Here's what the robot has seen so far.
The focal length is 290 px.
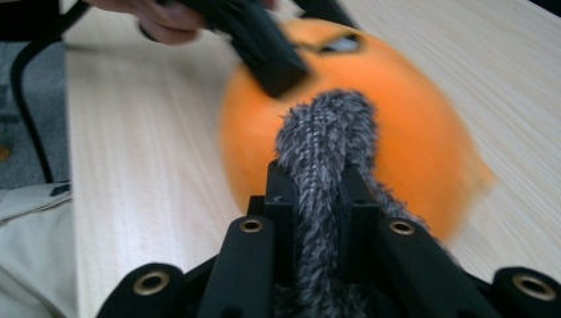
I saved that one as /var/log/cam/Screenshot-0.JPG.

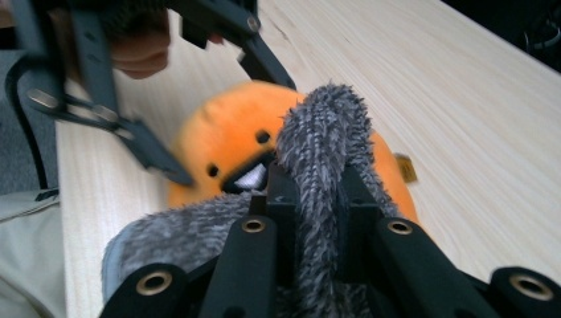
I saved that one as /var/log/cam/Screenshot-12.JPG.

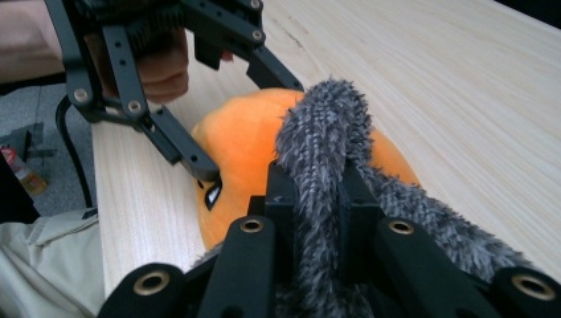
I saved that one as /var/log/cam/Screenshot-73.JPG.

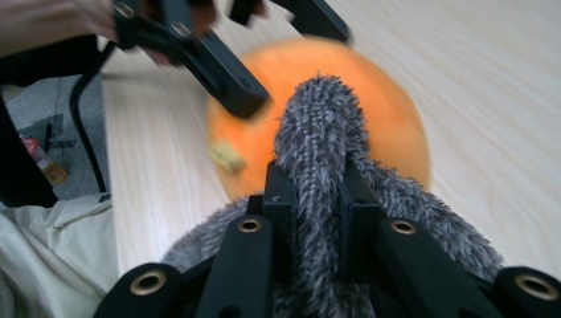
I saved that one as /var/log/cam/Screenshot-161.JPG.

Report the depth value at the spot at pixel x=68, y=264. 276 mm.
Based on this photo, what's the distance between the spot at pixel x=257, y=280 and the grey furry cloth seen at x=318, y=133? 52 mm.
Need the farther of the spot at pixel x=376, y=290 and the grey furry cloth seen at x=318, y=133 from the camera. The grey furry cloth seen at x=318, y=133.
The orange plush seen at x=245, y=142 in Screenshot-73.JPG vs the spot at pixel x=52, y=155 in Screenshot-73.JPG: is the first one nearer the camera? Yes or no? Yes.
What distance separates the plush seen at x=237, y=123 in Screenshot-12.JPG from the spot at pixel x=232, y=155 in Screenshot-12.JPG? 17 mm.
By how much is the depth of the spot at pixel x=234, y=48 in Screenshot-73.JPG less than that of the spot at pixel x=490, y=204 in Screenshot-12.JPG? 83 mm.
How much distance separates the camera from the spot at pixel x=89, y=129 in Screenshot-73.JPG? 1223 mm.
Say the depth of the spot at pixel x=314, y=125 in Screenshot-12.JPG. 91 mm.
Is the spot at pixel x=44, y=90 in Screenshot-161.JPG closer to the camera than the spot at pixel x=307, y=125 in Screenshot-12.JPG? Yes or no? No.
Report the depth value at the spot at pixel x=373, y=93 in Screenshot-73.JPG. 315 mm.
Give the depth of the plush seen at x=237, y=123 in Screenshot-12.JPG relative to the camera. 146 mm.
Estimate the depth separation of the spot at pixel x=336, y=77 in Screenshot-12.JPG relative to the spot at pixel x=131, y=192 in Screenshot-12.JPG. 120 mm.
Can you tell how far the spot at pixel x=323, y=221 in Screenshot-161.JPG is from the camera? 79 mm.
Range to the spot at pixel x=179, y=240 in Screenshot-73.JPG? 211 mm.
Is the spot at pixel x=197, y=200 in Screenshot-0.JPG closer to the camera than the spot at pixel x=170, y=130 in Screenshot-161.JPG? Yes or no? Yes.
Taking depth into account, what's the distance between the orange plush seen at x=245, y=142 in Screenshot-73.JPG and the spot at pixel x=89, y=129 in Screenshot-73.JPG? 1378 mm.
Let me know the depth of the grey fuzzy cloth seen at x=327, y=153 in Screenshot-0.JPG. 86 mm.
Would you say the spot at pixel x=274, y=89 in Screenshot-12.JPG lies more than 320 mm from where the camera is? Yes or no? No.
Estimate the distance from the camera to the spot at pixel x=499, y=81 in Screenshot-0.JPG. 293 mm.
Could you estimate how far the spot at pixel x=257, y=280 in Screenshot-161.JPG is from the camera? 52 mm.
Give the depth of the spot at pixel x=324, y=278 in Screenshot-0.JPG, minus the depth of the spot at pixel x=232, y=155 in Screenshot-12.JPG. -70 mm.
